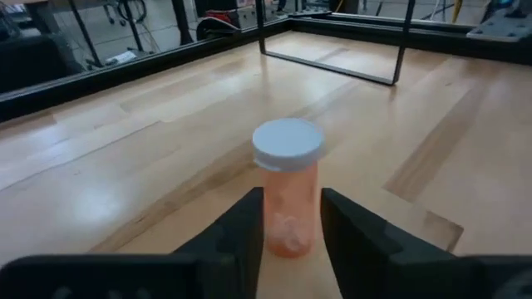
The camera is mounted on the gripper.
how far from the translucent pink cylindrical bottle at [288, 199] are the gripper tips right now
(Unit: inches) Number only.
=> 0.5
